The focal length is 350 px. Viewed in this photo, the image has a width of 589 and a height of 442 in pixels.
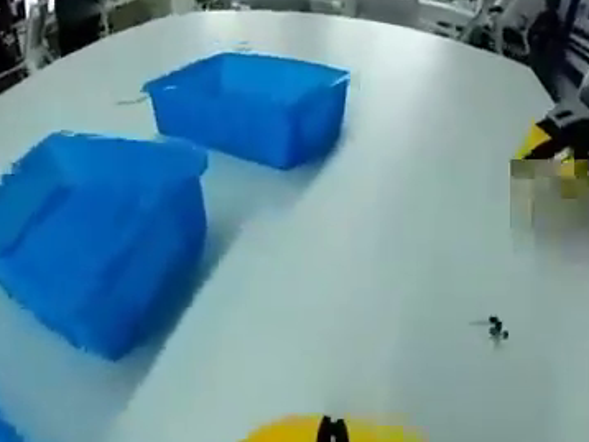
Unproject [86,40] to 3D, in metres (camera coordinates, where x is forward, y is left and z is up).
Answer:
(1.843, 1.445, 1.288)

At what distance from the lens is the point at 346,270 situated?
20.4cm

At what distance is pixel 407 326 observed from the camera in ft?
0.57

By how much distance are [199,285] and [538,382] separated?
8.11 inches

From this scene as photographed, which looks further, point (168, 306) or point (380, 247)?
point (380, 247)

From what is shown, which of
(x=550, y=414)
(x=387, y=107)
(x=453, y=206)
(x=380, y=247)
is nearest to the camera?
(x=550, y=414)

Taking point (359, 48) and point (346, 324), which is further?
point (359, 48)

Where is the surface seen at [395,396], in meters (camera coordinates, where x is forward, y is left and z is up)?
(0.146, -0.048, -0.084)

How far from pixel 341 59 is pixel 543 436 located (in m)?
0.55

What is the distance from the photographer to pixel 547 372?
0.486 feet

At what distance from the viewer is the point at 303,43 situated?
23.45 inches

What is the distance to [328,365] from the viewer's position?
15.9cm

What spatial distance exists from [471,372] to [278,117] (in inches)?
8.06

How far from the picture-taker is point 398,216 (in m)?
0.24

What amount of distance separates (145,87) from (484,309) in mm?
331

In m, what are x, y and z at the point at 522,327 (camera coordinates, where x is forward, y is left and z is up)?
(0.172, -0.139, -0.062)

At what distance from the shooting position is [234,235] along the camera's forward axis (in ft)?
0.73

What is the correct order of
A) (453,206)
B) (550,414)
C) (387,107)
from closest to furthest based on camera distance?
(550,414) → (453,206) → (387,107)

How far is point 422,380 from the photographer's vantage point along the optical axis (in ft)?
0.50

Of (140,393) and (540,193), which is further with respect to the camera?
(540,193)

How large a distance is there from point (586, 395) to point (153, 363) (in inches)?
9.90

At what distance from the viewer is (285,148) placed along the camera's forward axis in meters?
0.26

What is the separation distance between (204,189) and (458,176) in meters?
0.21
